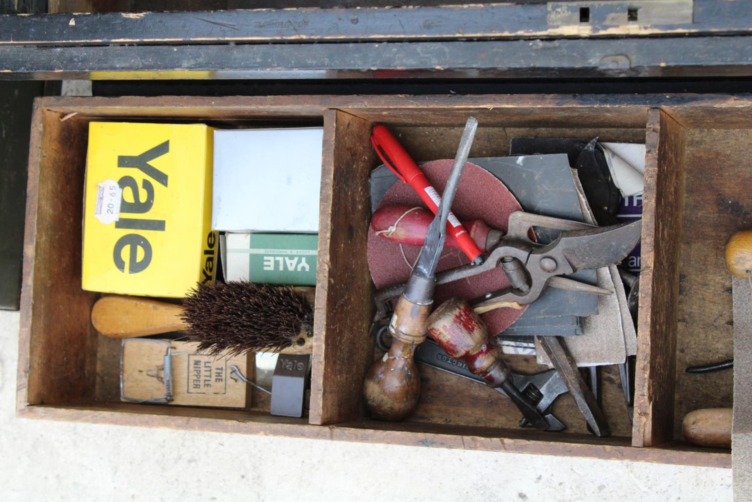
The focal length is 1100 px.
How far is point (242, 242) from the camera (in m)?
0.875
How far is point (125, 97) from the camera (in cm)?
83.2
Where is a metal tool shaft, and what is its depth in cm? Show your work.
Position in the image: (445, 205)
Opposite edges: (424, 275), (474, 118)
Size in pixels = √((474 − 424)² + (275 − 118)²) = 165 px
Actual size ≈ 11.5 cm
Distance = focal length × actual size / size in pixels = 1100 × 11.5 / 165 = 76.7 cm
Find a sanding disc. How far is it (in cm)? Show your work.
Position in the image: (465, 208)
Opposite edges: (438, 305), (453, 162)
Size in pixels = √((453 − 438)² + (305 − 162)²) = 144 px
Actual size ≈ 10.9 cm
Distance = focal length × actual size / size in pixels = 1100 × 10.9 / 144 = 83.3 cm
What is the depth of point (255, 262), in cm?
87.5
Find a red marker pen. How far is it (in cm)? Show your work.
Position in the image: (420, 186)
Opposite edges: (374, 127), (482, 261)
Size in pixels = √((482 − 374)² + (261 − 127)²) = 172 px
Actual size ≈ 13.0 cm
Distance = focal length × actual size / size in pixels = 1100 × 13.0 / 172 = 83.1 cm
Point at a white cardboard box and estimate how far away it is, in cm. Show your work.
Position in the image: (267, 180)
Opposite edges: (212, 206), (321, 155)
Size in pixels = √((321 − 212)² + (206 − 155)²) = 120 px
Actual size ≈ 9.4 cm
Distance = focal length × actual size / size in pixels = 1100 × 9.4 / 120 = 86.2 cm
